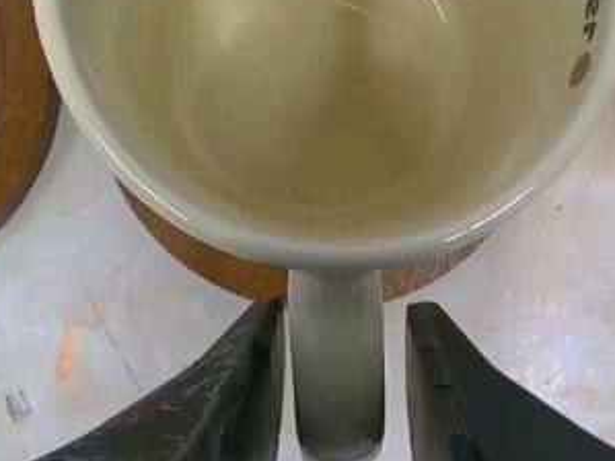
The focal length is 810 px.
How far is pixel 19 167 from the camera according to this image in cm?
19.5

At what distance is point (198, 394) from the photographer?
100mm

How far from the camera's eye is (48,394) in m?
0.21

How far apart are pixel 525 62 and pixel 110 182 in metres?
0.11

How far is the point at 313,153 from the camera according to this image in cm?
17.7

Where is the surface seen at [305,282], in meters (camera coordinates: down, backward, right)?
(0.008, -0.122, 0.000)

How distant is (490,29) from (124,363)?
12.2 cm

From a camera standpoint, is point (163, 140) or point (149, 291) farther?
point (149, 291)

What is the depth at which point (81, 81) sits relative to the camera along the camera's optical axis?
10.4 centimetres

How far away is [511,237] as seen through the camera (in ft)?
0.69

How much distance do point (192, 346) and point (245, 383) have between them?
105 millimetres

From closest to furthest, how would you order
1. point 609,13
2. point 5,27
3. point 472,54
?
point 609,13
point 472,54
point 5,27

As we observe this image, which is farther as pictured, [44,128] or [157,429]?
[44,128]

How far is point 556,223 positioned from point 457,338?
0.325ft

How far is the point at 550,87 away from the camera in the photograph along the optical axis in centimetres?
12.1

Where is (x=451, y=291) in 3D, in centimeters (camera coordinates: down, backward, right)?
(1.6, -20.9, 3.8)

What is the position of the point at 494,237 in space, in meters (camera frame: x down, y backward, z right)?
(0.002, -0.209, 0.049)

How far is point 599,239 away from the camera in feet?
0.69

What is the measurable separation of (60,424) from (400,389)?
0.09 meters

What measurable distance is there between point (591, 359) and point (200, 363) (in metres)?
0.13

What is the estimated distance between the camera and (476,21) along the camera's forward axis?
0.15 meters

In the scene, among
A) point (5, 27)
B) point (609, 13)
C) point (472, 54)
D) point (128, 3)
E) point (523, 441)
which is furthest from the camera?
point (5, 27)

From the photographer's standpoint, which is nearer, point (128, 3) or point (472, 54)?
point (128, 3)
